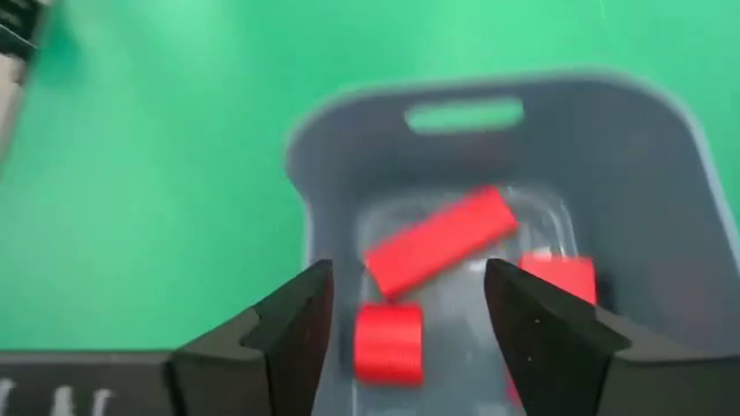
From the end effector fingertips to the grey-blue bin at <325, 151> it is 6.9 cm.
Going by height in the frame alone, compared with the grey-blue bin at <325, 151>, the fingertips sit lower.
